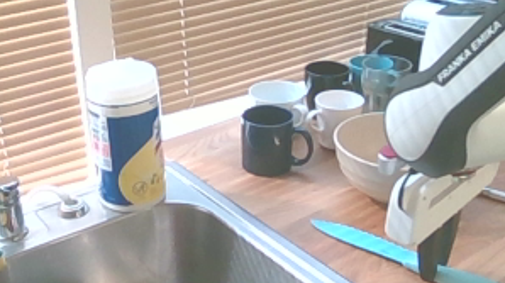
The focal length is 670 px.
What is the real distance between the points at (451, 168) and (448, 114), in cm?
5.9
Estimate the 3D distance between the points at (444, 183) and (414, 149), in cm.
16.7
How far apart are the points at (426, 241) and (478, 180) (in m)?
0.10
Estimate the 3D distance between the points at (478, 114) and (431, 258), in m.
0.31
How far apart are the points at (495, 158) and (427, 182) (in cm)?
11.7
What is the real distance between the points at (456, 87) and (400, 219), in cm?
21.9
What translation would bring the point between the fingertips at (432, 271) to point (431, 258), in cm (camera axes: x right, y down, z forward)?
-1.8, -2.6, -4.0
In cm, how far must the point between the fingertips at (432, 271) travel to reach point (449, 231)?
6.1
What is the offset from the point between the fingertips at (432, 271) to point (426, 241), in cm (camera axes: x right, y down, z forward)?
-2.8, -4.8, -4.8
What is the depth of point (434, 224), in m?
0.77
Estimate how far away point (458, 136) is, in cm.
58.5
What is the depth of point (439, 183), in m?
0.74
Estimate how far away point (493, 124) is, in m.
0.60
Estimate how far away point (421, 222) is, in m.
0.74
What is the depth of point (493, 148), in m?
0.61
